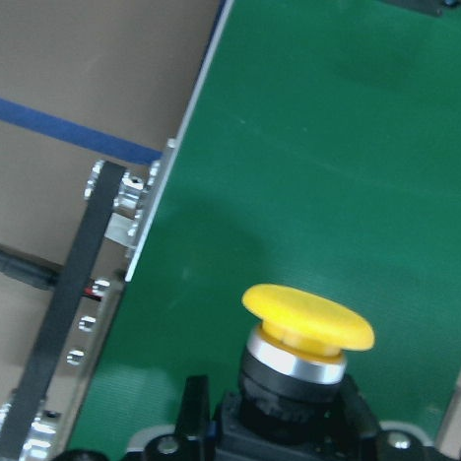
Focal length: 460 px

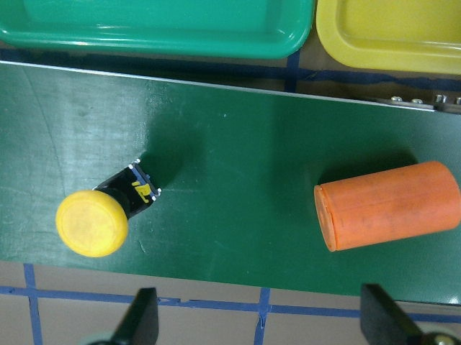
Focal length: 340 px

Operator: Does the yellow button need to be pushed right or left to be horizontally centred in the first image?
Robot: left
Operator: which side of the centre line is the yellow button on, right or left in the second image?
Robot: left
